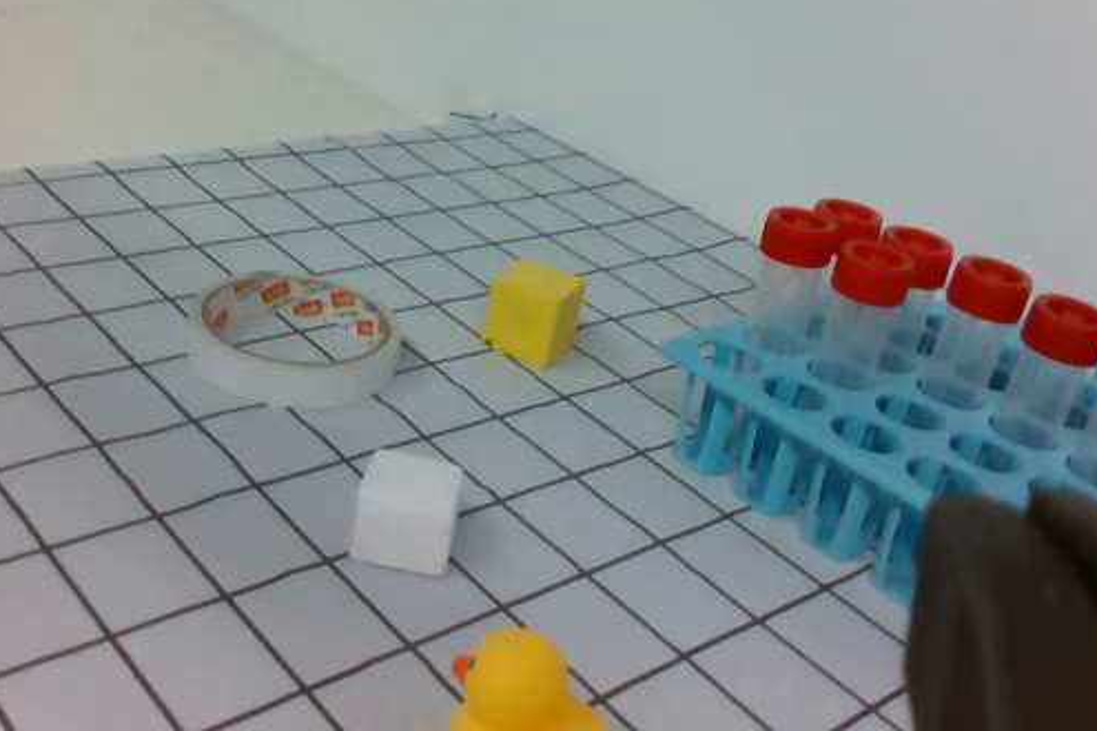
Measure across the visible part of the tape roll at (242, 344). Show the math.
Actual size ≈ 8.9 cm
Opposite edges: (191, 327), (400, 353)
Apparent size = √((400 - 191)² + (353 - 327)²) = 211 px
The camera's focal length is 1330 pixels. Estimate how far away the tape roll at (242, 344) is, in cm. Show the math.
Distance from the camera = focal length · actual size / apparent size = 1330 · 8.9 / 211 = 56.1 cm
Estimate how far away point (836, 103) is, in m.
0.768
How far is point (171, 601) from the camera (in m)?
0.429
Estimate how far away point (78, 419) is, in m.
0.513
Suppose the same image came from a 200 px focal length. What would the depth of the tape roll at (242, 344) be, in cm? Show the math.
Distance from the camera = focal length · actual size / apparent size = 200 · 8.9 / 211 = 8.4 cm
